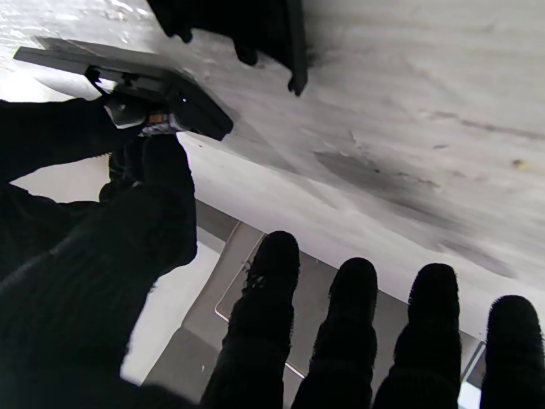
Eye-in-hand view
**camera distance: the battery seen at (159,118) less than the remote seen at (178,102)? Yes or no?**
No

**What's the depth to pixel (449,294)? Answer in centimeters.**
12.1 centimeters

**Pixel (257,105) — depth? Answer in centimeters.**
11.8 centimeters

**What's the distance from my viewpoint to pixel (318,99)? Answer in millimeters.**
93 millimeters

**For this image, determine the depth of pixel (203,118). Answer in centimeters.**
13.7 centimeters

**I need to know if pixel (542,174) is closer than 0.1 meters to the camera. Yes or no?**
Yes

